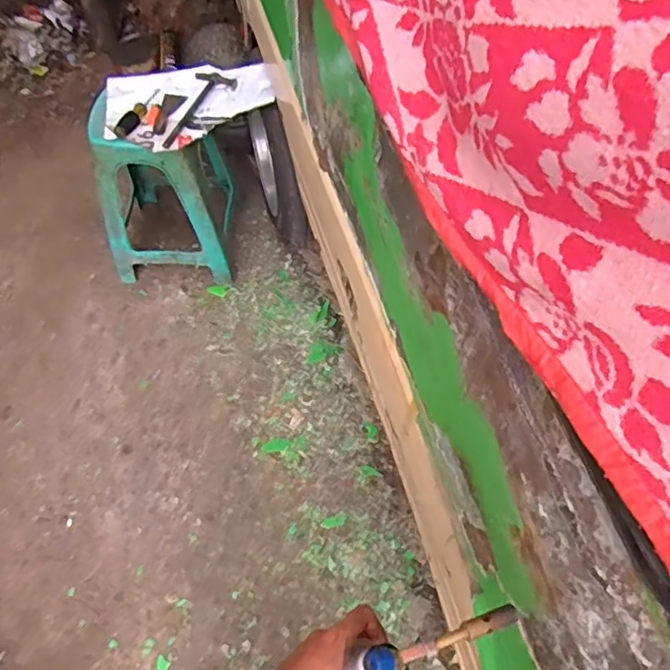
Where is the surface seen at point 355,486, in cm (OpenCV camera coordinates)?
(4.7, 35.5, 136.5)

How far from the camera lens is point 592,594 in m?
0.457

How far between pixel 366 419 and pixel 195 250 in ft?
2.281

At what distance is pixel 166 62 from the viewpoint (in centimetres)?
206.6

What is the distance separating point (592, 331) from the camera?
40.0 cm

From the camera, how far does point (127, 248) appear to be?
5.211ft

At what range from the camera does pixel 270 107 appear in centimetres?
136.5

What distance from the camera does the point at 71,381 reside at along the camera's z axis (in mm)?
1492

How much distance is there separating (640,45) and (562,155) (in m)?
0.071

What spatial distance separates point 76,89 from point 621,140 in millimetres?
2315

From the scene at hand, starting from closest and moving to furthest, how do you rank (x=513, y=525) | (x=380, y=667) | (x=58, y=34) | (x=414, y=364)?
1. (x=380, y=667)
2. (x=513, y=525)
3. (x=414, y=364)
4. (x=58, y=34)

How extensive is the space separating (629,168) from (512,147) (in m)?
0.131

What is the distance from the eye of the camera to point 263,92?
1360 millimetres

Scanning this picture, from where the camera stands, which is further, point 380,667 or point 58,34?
point 58,34

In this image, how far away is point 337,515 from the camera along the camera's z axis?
1334 mm

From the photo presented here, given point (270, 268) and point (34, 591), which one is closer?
point (34, 591)

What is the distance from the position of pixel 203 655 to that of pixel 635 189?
1.226 metres

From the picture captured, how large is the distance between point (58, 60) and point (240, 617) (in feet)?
6.576

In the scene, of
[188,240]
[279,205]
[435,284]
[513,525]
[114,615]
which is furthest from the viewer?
[188,240]

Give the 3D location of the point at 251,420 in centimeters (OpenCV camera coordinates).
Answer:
(-20.5, 21.2, 144.3)

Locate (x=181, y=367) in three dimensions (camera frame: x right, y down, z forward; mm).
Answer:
(-402, 84, 1529)

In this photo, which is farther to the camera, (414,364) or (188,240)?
(188,240)

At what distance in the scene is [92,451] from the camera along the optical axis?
1404 mm
